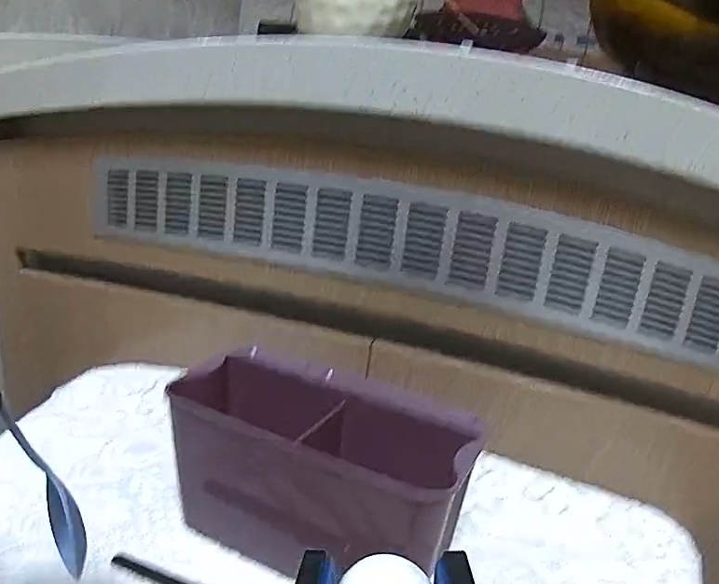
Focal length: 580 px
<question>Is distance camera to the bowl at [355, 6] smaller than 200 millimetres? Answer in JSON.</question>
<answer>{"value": false}</answer>
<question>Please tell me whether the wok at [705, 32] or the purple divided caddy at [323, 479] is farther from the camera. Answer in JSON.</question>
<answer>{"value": "wok"}</answer>
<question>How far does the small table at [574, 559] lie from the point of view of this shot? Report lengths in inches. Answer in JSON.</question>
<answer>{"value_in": 14.2}</answer>
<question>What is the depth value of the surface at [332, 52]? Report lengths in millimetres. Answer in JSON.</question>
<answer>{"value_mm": 400}</answer>
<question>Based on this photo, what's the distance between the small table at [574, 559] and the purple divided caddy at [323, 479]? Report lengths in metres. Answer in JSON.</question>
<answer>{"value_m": 0.210}</answer>
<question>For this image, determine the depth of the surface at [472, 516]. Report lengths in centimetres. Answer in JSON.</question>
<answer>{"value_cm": 40.3}</answer>
